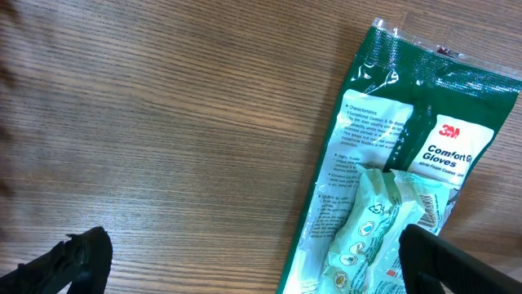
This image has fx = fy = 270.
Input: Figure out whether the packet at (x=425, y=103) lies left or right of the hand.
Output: right
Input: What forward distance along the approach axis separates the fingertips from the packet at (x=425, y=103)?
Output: ~11.1 centimeters
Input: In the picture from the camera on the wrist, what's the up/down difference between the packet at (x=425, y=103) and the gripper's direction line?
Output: up 1.9 centimeters
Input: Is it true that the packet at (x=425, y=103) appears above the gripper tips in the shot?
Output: yes
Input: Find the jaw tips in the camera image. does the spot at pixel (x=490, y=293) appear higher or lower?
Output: lower
